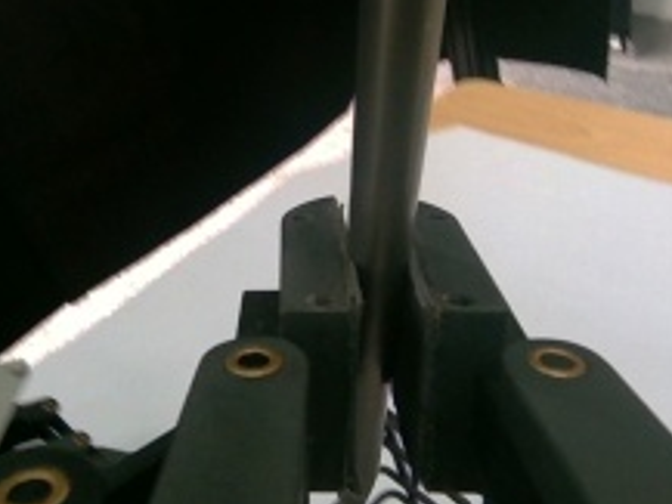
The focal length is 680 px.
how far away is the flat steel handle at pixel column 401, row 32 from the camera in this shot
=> The camera is 0.073 m from the flat steel handle at pixel column 401, row 32.
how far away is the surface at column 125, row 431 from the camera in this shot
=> The camera is 0.357 m from the surface at column 125, row 431.
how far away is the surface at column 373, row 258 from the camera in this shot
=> The camera is 0.089 m from the surface at column 373, row 258.
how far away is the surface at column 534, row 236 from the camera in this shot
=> The camera is 0.399 m from the surface at column 534, row 236.
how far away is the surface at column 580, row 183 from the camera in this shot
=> The camera is 0.428 m from the surface at column 580, row 183.
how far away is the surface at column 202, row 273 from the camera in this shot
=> The camera is 0.447 m from the surface at column 202, row 273.
